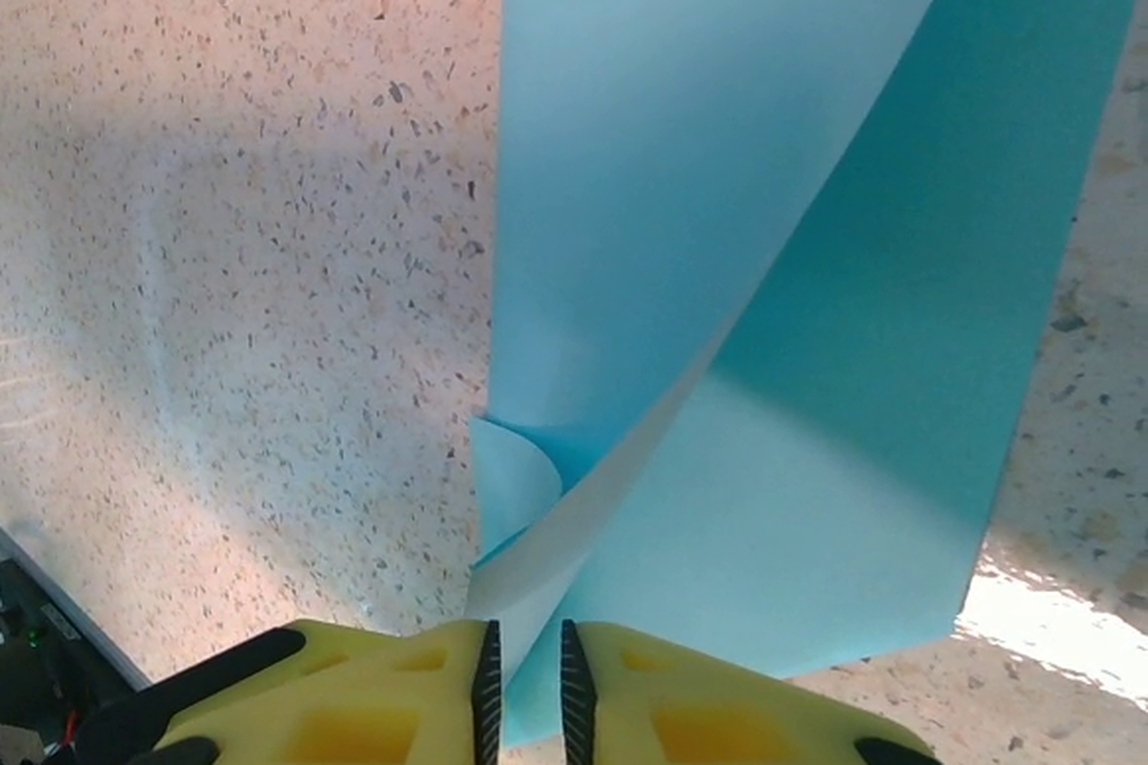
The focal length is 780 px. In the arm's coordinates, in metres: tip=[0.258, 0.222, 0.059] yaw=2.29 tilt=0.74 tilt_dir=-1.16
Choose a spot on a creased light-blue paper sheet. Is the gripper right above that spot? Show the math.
Creased light-blue paper sheet: pixel (764, 499)
Spot straight below the gripper: (733, 514)
Error right in the image ≈ 0.005 m
Error up in the image ≈ 0.005 m
Image right, in the arm's axes = (cos(yaw), sin(yaw)) = (cos(2.29), sin(2.29)) = (-0.659, 0.752)
Image up, in the arm's axes = (-sin(yaw), cos(yaw)) = (-0.752, -0.659)
Move = error right × image right + error up × image up = 0.005 × (-0.659, 0.752) + 0.005 × (-0.752, -0.659) = (-0.007, 0.000) m
New position = tip + move = (0.258, 0.222) + (-0.007, 0.000) = (0.251, 0.222) m
Length of the move = √((-0.007)² + 0.000²) = 0.007 m
Lined up (within 0.02 m)? 0.007 < 0.02, so yes
